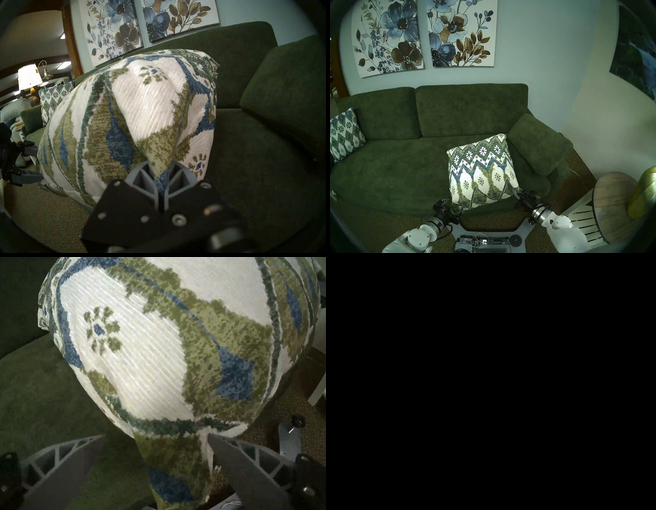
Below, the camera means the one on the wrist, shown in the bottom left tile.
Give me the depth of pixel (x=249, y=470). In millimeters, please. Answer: 68 millimeters.
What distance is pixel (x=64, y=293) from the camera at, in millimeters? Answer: 125 millimeters.
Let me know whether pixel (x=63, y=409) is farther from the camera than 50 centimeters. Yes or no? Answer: No.
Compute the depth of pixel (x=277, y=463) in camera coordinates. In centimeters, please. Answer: 6 centimeters.
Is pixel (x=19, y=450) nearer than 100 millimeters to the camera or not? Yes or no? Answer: No.
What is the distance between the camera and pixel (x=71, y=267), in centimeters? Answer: 12 centimeters.
